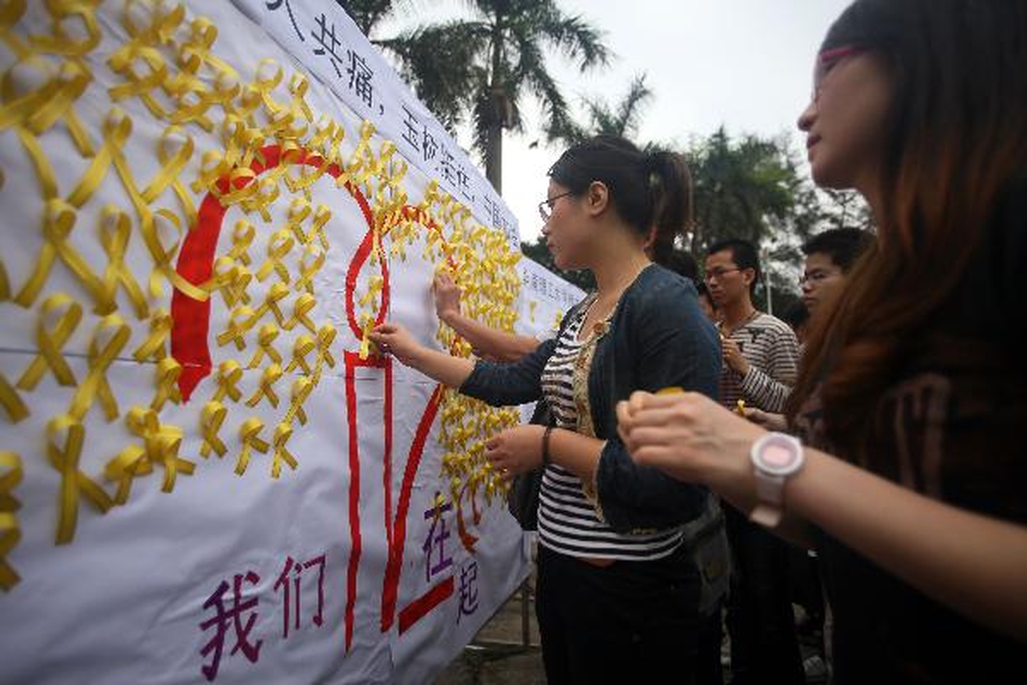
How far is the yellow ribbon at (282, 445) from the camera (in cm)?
113.0
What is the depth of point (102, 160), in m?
0.799
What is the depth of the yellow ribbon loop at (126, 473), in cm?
81.9
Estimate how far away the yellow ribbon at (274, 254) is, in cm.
112.9
